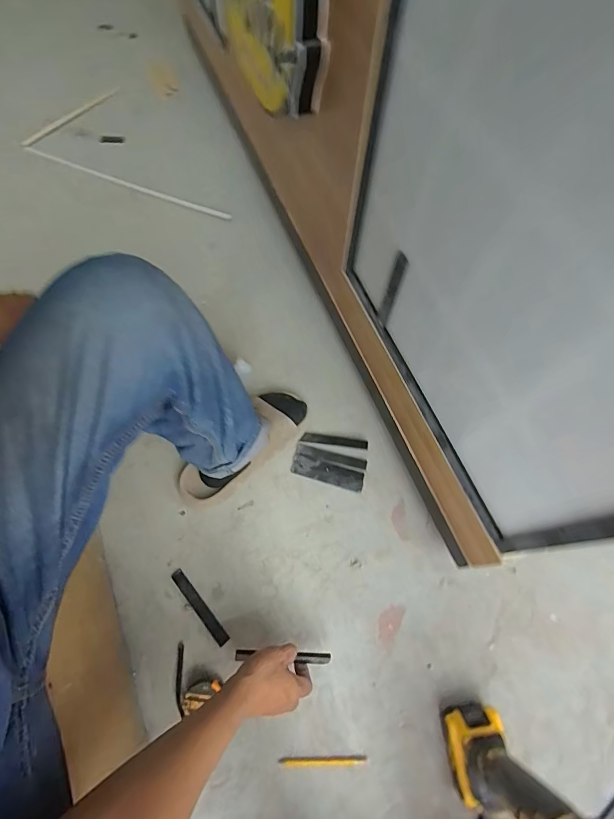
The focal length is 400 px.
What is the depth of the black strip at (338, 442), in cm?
80.9
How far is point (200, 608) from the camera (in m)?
0.68
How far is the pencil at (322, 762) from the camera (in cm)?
60.7
